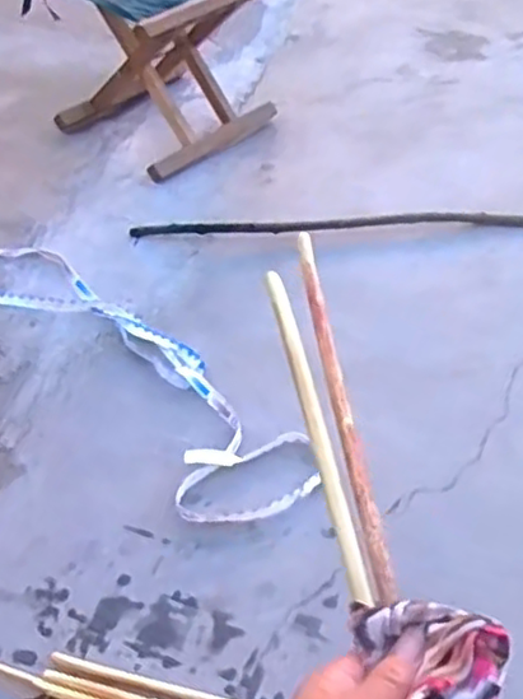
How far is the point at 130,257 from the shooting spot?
119.6cm

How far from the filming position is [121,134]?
1.390m

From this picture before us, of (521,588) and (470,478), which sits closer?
(521,588)

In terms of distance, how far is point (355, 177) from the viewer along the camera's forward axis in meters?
1.335

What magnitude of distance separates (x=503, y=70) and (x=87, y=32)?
2.741 feet

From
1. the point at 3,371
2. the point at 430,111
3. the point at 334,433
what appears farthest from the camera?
the point at 430,111

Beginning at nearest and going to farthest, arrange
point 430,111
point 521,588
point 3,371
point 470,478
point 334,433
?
point 334,433 → point 521,588 → point 470,478 → point 3,371 → point 430,111

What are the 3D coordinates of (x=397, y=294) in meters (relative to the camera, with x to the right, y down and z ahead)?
(0.191, -0.077, 1.124)

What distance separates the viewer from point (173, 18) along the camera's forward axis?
1.127 metres

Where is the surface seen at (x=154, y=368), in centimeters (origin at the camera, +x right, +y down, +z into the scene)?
(-13.7, 2.5, 103.5)

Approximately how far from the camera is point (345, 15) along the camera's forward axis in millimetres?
1733

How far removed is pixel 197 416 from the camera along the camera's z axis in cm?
96.8

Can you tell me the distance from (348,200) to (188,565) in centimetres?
67.9

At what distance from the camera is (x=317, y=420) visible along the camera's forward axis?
43.6cm

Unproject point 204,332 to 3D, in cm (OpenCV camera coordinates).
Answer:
(-7.7, -2.2, 108.7)

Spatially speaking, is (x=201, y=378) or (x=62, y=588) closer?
(x=62, y=588)

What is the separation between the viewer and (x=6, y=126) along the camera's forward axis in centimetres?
142.1

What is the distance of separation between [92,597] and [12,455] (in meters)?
0.222

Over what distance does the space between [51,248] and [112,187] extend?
173mm

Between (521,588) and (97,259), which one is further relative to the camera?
(97,259)

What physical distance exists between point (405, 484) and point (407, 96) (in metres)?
0.876

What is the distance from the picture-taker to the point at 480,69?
5.184 ft

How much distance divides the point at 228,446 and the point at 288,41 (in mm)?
1045
